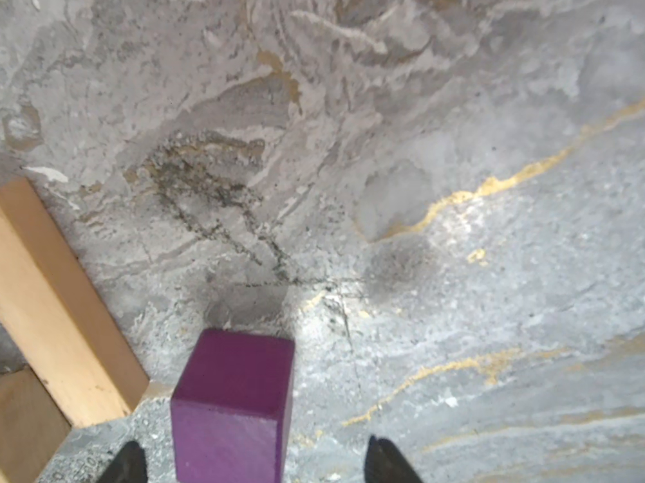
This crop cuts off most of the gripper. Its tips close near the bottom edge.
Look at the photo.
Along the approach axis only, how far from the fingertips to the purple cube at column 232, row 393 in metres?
0.019 m
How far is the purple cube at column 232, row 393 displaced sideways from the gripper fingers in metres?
Left 0.008 m
